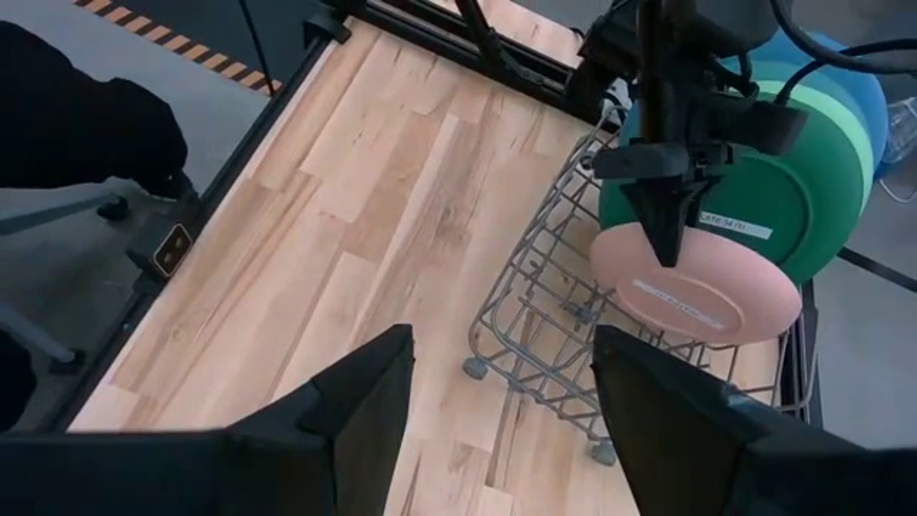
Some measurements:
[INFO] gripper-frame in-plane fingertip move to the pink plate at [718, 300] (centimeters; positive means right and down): (+21.0, +11.7)
